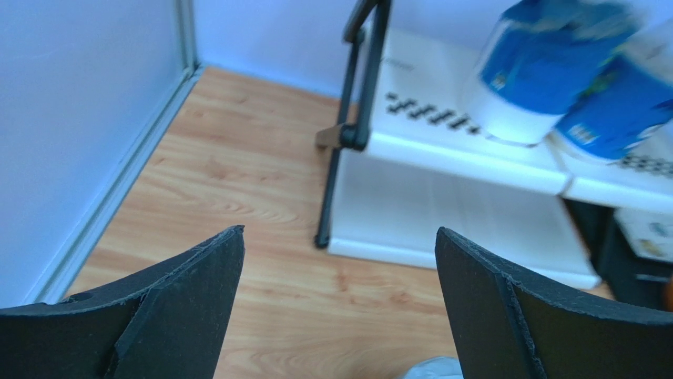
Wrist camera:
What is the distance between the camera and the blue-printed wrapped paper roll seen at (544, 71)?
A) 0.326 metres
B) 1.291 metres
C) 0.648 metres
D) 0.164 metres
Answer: A
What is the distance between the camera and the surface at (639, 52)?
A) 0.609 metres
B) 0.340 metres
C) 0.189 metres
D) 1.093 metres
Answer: B
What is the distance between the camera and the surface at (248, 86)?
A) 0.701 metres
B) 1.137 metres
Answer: A
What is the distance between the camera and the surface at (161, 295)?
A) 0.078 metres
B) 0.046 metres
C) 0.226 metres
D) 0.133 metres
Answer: A
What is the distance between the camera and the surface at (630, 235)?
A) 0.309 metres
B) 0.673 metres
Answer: B
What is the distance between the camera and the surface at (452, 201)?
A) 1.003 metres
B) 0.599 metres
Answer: B
